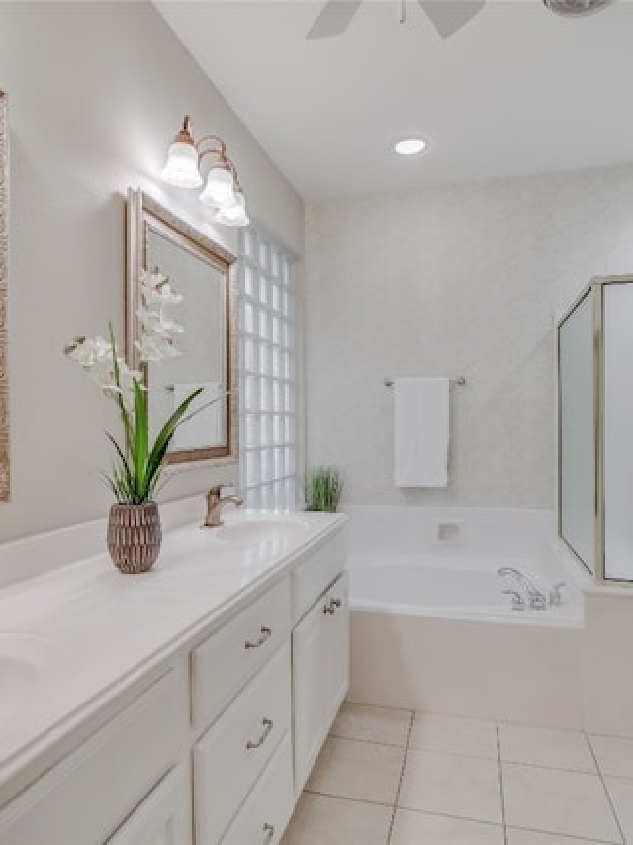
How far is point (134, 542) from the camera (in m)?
1.209
